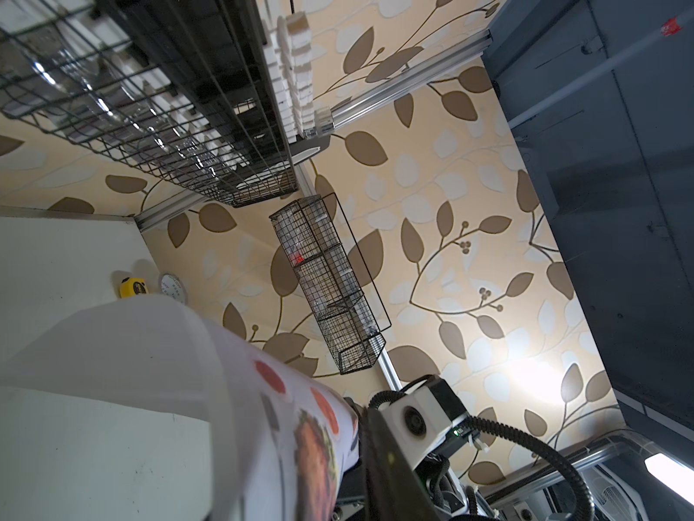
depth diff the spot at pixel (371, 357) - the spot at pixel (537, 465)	-5.1 inches
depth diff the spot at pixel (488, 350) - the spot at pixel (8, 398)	20.0 inches
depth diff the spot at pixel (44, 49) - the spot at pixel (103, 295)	-15.7 inches
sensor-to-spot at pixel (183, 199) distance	27.8 inches
